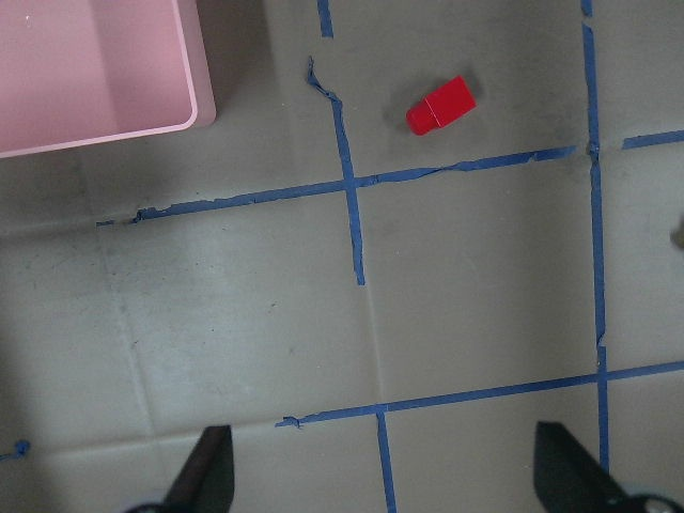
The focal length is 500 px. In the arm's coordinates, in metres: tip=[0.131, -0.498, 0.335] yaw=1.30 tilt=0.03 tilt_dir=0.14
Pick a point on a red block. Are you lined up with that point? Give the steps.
Red block: pixel (441, 105)
Where the gripper would land: (353, 267)
Error right in the image ≈ 0.080 m
Error up in the image ≈ 0.149 m
Image right, in the arm's axes = (cos(yaw), sin(yaw)) = (cos(1.30), sin(1.30)) = (0.267, 0.964)
Image up, in the arm's axes = (-sin(yaw), cos(yaw)) = (-0.964, 0.267)
Move = error right * image right + error up * image up = 0.080 * (0.267, 0.964) + 0.149 * (-0.964, 0.267) = (-0.122, 0.117) m
New position = tip + move = (0.131, -0.498) + (-0.122, 0.117) = (0.009, -0.381) m
Distance to move = sqrt((-0.122)^2 + 0.117^2) = 0.169 m
Lined up (within 0.02 m)? 0.169 >= 0.02, so no
